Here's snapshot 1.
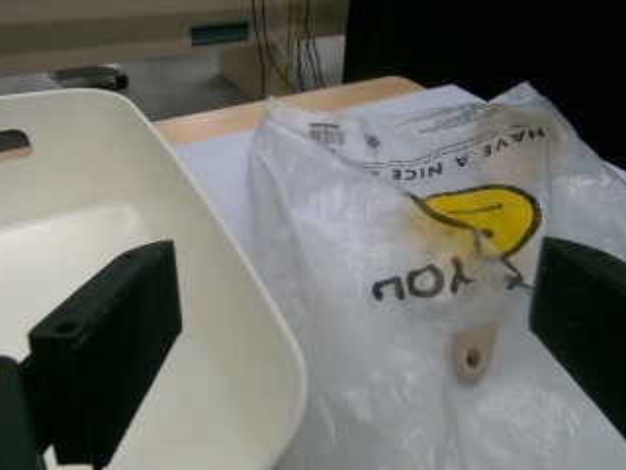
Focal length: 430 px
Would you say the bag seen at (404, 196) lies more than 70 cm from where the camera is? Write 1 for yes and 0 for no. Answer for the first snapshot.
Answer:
0
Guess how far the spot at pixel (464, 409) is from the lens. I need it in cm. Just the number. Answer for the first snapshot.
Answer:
23.4
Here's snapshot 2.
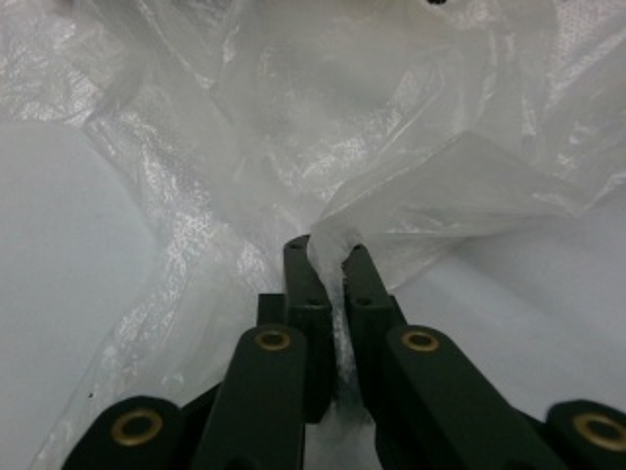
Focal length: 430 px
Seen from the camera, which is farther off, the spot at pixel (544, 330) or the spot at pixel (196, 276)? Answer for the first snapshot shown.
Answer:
spot at pixel (196, 276)
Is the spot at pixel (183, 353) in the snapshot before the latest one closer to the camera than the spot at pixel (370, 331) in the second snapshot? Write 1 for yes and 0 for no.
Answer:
0
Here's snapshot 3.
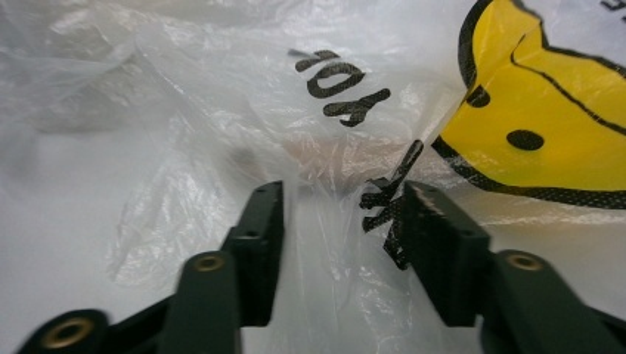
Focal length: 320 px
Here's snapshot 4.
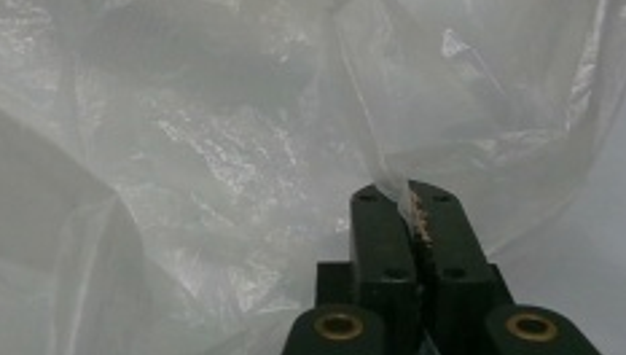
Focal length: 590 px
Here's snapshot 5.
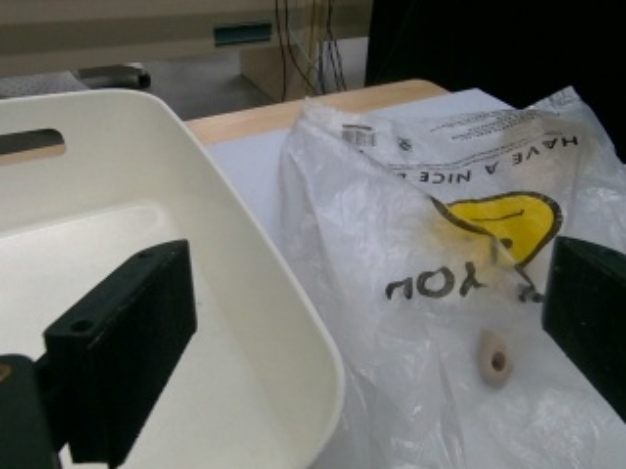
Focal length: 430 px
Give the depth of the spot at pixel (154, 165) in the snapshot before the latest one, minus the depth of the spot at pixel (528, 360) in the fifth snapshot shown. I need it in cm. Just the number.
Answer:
-12.3
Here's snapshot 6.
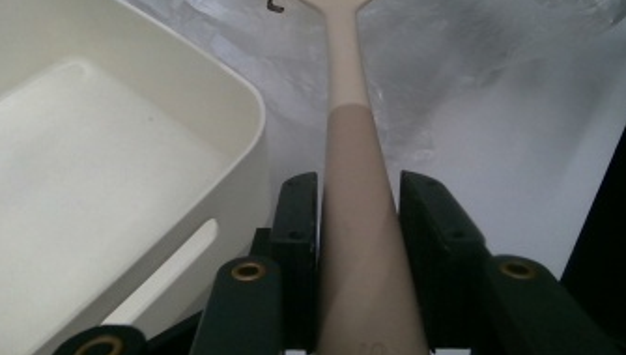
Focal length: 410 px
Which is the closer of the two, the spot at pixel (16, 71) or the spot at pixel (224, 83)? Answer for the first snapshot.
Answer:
spot at pixel (16, 71)
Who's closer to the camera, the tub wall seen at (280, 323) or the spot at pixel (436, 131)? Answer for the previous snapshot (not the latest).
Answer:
tub wall seen at (280, 323)
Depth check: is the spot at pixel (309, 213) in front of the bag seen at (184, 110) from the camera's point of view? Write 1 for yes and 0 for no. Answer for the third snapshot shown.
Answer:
1
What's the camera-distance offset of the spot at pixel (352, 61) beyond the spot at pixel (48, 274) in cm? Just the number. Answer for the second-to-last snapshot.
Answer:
148.2
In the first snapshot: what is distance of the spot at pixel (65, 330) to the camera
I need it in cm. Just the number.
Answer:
6.6
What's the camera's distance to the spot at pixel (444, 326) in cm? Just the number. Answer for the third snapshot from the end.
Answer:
7.5
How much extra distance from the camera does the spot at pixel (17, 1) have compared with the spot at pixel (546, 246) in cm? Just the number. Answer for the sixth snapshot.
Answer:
5.4
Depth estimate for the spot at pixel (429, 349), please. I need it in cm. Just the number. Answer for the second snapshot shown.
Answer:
6.8
